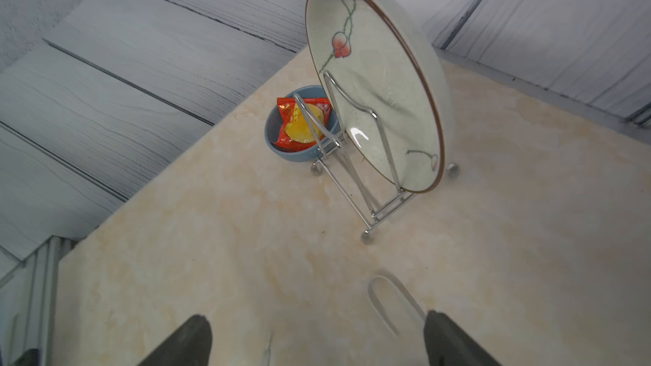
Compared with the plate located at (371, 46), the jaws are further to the left in the image.
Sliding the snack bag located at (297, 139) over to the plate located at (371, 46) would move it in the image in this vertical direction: up.
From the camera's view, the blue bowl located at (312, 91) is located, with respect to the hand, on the left.
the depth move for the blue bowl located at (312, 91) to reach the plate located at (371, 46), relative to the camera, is closer
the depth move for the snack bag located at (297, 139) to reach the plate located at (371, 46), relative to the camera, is closer
